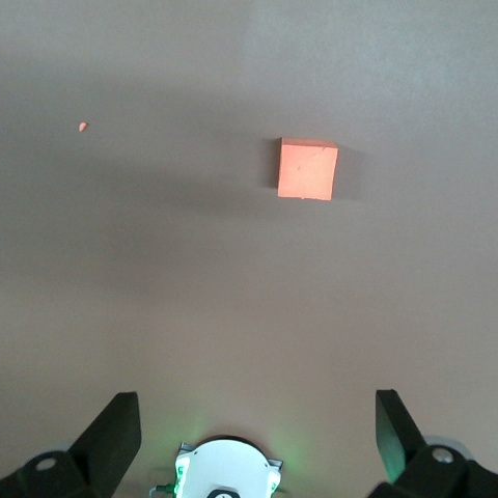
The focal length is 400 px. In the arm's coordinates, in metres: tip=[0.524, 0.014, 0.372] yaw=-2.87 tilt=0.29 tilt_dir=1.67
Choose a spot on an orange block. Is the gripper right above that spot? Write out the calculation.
Orange block: at (308, 168)
Spot straight below the gripper: (286, 192)
Offset right in the image: about 0.024 m
Offset up in the image: about 0.027 m
Image right, in the arm's axes = (cos(yaw), sin(yaw)) = (cos(-2.87), sin(-2.87)) = (-0.963, -0.268)
Image up, in the arm's axes = (-sin(yaw), cos(yaw)) = (0.268, -0.963)
Move = offset right * image right + offset up * image up = 0.024 * (-0.963, -0.268) + 0.027 * (0.268, -0.963) = (-0.016, -0.032) m
New position = tip + move = (0.524, 0.014) + (-0.016, -0.032) = (0.508, -0.018) m
Distance to move = sqrt((-0.016)^2 + (-0.032)^2) = 0.036 m
Lined up (within 0.02 m)? 0.036 >= 0.02, so no
